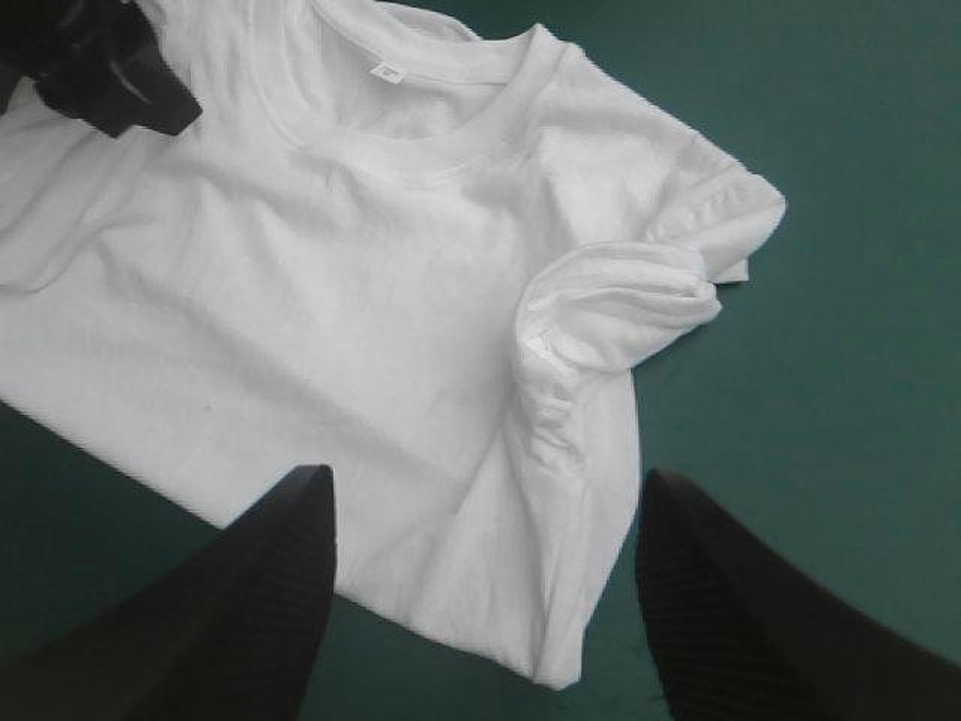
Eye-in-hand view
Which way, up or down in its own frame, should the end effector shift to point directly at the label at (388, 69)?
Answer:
up
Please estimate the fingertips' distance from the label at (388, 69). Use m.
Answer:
0.339
